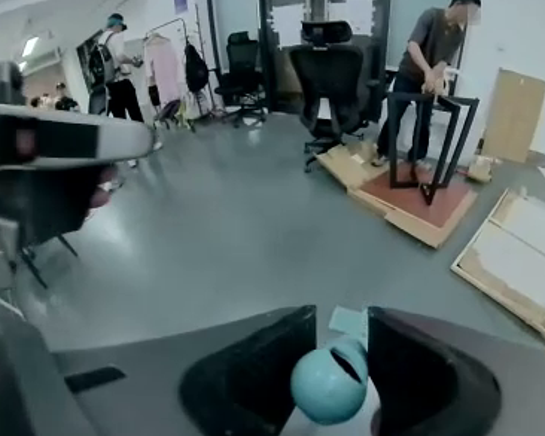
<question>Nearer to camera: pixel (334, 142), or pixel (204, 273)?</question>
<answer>pixel (204, 273)</answer>
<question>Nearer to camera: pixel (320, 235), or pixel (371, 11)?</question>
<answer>pixel (320, 235)</answer>
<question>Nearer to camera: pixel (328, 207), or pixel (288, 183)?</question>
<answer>pixel (328, 207)</answer>
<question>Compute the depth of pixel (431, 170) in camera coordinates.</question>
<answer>~151 cm</answer>
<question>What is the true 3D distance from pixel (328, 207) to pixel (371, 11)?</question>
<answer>~221 cm</answer>
